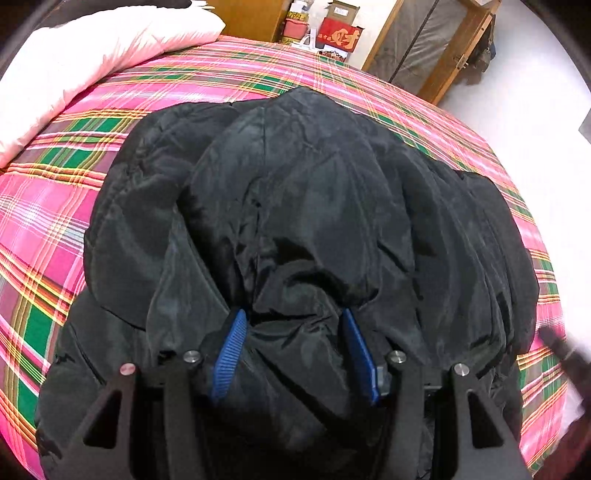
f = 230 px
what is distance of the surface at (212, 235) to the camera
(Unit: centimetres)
About 9.9 centimetres
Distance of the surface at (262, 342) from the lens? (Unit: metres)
About 0.094 metres
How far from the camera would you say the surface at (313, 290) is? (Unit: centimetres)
About 10.1 centimetres
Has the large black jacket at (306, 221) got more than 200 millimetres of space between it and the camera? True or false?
False
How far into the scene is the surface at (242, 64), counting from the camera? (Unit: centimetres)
About 41.6 centimetres
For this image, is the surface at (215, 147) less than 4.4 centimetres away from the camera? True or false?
False
